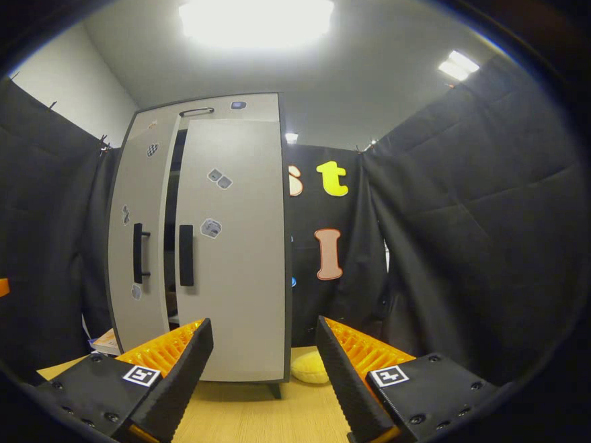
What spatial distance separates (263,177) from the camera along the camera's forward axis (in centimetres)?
45.9

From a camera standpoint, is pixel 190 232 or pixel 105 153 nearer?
pixel 190 232

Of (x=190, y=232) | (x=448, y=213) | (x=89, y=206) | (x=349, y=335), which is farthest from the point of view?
(x=89, y=206)

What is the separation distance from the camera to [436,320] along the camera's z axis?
2.236 ft

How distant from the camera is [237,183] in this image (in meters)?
0.44

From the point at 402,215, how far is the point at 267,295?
87.0cm

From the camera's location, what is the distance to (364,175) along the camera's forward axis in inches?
52.80

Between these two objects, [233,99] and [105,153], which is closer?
[233,99]

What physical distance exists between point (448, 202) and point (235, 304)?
2.849 feet

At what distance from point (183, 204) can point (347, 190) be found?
1.06m

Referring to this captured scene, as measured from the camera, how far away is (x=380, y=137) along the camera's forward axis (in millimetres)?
1328

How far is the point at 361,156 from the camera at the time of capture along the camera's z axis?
1.39m

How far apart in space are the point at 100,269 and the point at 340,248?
4.553 ft

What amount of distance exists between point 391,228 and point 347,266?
345 mm

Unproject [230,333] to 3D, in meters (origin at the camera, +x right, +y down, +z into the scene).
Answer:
(-0.130, 0.266, 0.380)

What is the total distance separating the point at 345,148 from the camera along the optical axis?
1453mm

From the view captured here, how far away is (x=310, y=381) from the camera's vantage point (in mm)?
571

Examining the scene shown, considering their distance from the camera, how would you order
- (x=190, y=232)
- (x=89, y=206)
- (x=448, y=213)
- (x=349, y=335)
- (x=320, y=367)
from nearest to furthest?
(x=349, y=335), (x=190, y=232), (x=320, y=367), (x=448, y=213), (x=89, y=206)

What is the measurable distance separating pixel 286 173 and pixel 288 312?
0.35 meters

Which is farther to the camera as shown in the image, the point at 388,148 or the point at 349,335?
the point at 388,148

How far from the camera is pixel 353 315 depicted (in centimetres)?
109.1

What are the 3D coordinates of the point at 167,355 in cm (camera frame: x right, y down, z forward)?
(-6.3, 7.9, 7.5)

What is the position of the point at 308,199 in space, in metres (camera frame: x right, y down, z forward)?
(0.073, -0.140, 1.193)
